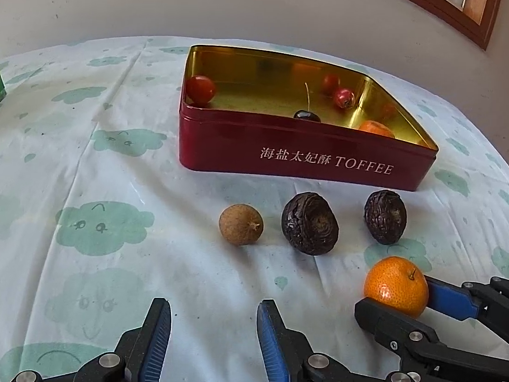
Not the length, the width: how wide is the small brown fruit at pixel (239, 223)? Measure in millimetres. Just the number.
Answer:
25
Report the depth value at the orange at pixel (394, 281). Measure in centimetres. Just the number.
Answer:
13
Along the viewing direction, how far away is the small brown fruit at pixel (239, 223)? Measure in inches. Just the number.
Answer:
6
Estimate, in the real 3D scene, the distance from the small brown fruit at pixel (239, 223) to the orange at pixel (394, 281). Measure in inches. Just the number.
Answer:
4
